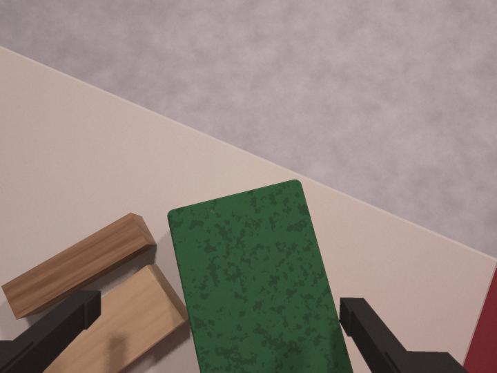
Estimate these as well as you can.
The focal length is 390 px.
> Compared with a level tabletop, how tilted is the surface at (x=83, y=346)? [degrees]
Roughly 0 degrees.
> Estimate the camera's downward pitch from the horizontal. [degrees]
Roughly 80 degrees.
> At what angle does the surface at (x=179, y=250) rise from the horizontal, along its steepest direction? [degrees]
Roughly 2 degrees.
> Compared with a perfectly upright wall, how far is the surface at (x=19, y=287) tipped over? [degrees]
Roughly 90 degrees.
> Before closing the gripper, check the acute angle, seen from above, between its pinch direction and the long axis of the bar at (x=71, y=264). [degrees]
Roughly 32 degrees.
